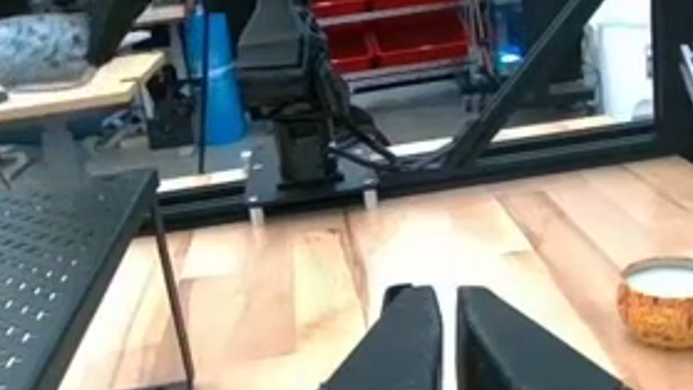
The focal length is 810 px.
* **depth at pixel 666,207:** 651 mm
* **pixel 147,376 camera distance:** 509 mm
* **camera-to-pixel 110,195 distance:** 418 mm
* **depth reading for pixel 55,366:** 257 mm
* **estimated depth of pixel 525,244:** 620 mm
* **pixel 652,13 depth value:** 735 mm
